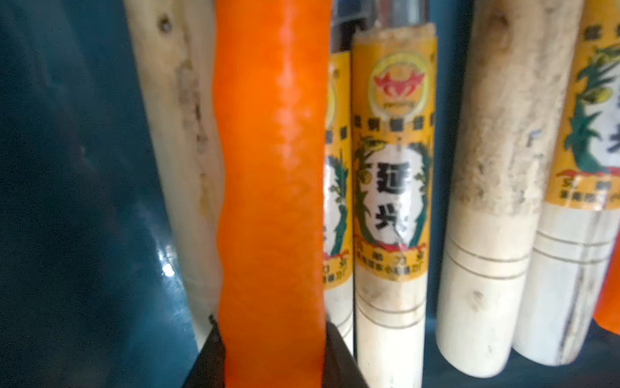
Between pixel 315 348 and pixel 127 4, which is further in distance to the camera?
pixel 315 348

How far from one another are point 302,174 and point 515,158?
0.192ft

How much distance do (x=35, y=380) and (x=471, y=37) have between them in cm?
13.9

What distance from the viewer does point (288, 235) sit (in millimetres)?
69

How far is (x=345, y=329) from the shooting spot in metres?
0.104

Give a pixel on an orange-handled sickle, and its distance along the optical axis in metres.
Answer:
[272, 133], 0.061 metres

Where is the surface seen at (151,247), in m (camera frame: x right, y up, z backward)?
(-0.057, -0.018, -0.101)

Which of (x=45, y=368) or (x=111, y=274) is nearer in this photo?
(x=45, y=368)

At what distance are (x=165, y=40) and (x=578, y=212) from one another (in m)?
0.122

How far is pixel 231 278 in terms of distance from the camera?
0.073m

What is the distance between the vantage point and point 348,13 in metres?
0.070

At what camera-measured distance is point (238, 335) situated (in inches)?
3.05

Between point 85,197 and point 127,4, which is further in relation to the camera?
point 85,197

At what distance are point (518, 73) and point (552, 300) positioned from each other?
7.4cm

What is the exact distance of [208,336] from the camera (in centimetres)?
8.8

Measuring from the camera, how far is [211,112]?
0.072 m

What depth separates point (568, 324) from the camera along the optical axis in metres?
0.114

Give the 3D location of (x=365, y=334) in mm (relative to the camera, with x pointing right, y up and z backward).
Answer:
(17, -42, -103)
